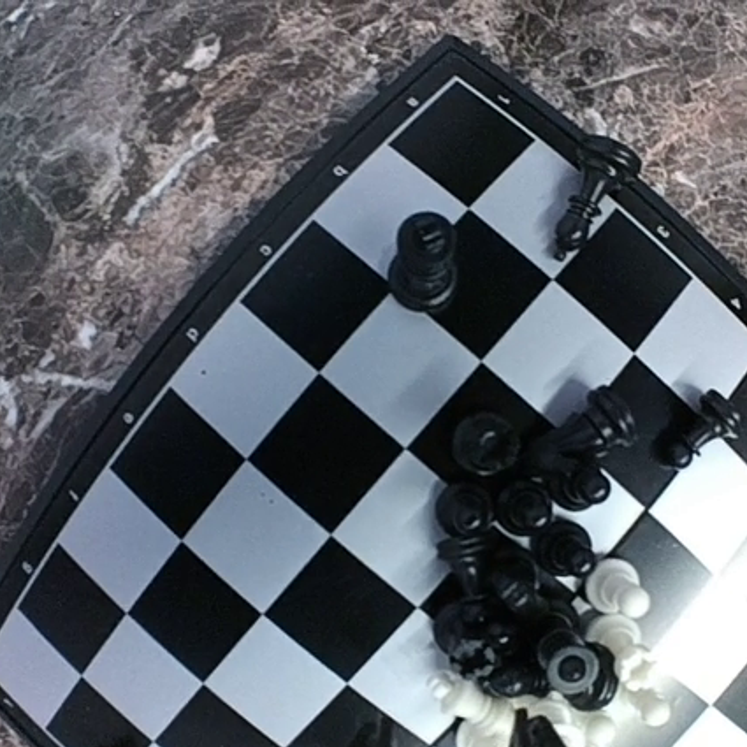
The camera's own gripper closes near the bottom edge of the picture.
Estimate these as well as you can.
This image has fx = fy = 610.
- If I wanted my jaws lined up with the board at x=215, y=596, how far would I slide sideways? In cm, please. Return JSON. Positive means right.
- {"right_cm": -6.8}
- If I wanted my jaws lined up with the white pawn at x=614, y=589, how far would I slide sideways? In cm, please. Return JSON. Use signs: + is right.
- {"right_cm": 4.3}
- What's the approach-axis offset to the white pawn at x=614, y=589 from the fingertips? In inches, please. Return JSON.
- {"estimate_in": 2.3}
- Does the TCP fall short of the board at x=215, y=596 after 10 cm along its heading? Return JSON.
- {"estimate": false}
